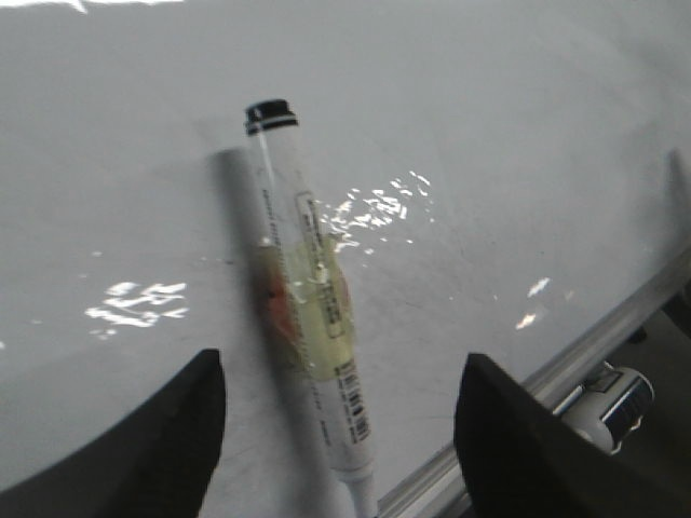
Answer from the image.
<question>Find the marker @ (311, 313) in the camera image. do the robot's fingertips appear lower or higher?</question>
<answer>lower</answer>
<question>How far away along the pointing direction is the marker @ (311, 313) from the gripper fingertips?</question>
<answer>0.039 m</answer>
